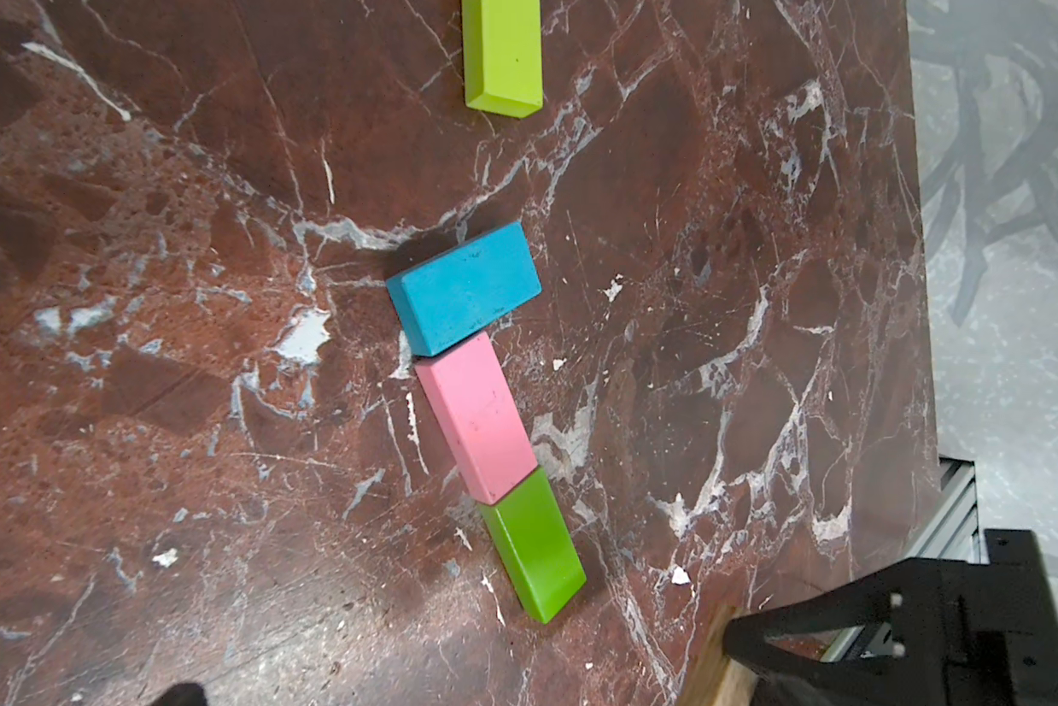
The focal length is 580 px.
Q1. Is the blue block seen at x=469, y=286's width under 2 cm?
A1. No.

